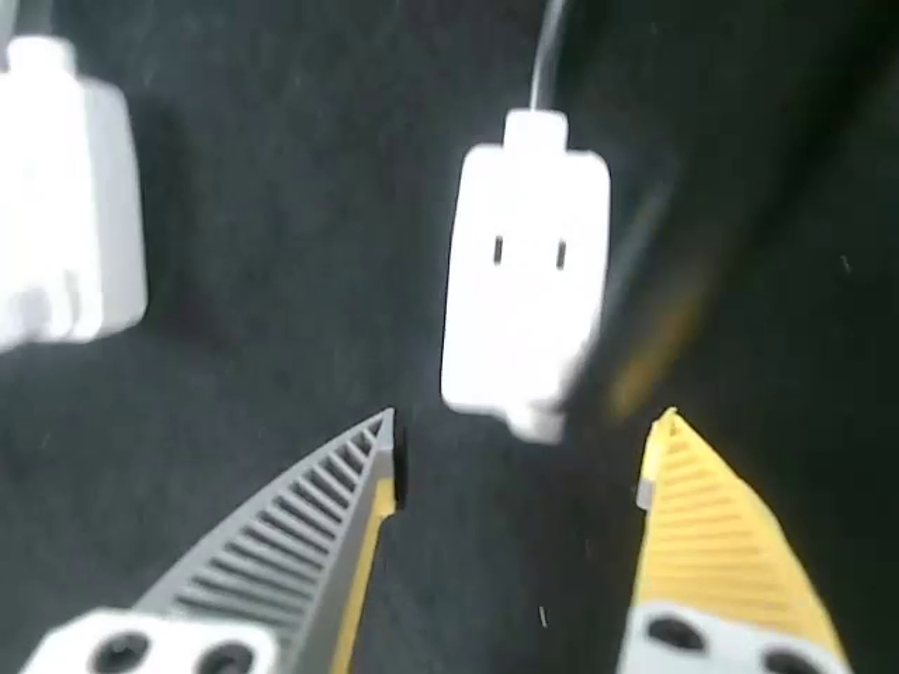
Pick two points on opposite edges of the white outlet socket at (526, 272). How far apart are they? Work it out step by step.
Physical size: about 6.9 cm
Edge pixels: (511, 430), (543, 112)
Size in pixels = sqrt((543 - 511)^2 + (430 - 112)^2) = 320 px
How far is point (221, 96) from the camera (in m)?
0.135
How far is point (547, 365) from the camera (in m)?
0.123
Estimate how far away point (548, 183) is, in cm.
11.9
